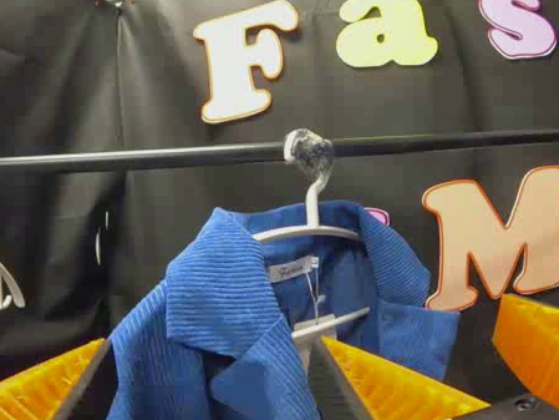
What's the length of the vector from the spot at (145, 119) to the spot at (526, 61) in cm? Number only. 96.6
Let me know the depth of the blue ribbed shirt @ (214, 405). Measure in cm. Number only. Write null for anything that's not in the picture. 21.4
